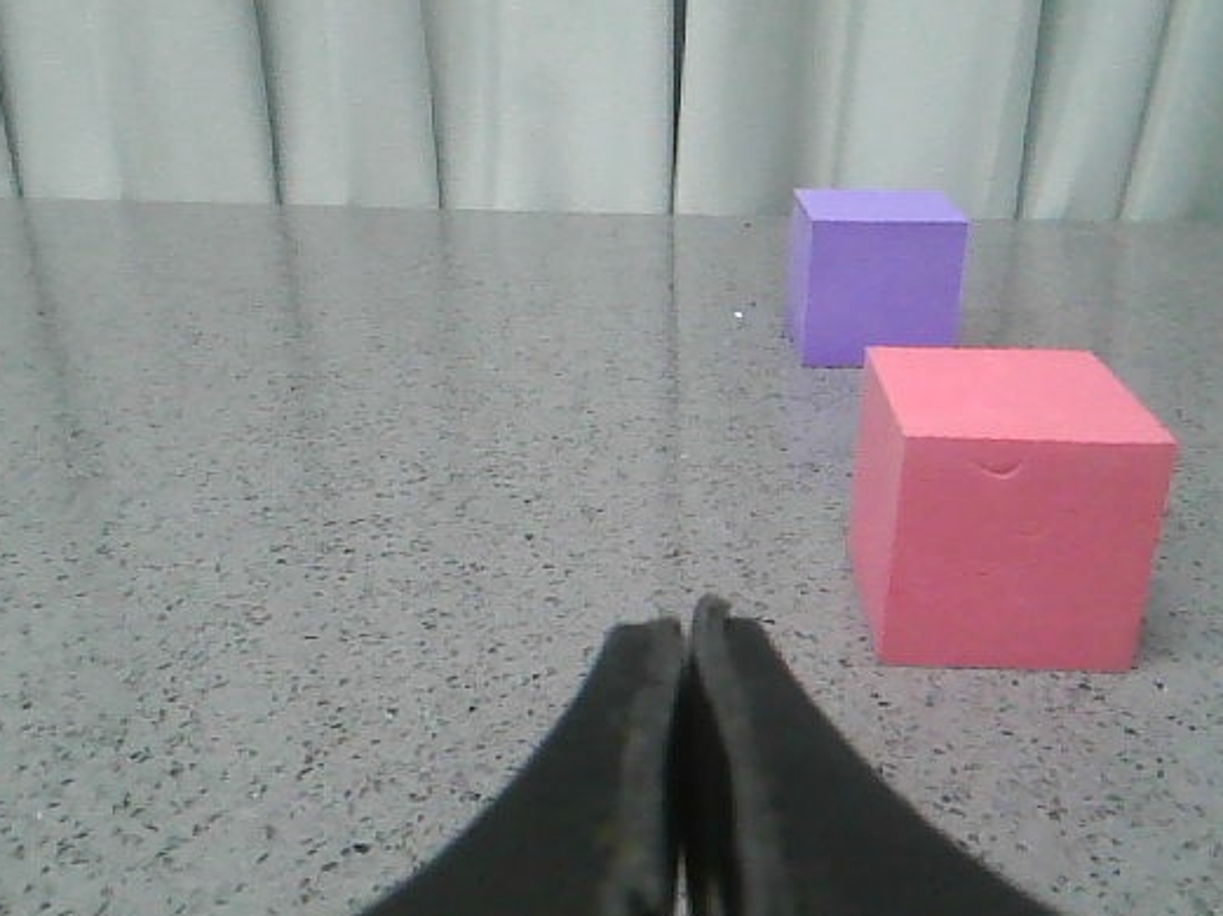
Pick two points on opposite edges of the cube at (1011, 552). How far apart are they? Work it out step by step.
Real size ≈ 7.9 cm
Endpoints: (1007, 665), (1019, 350)
Size in the image = √((1019 - 1007)² + (665 - 350)²) = 315 px
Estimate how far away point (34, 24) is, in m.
0.66
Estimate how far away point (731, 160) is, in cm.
69.5
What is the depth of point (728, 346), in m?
0.48
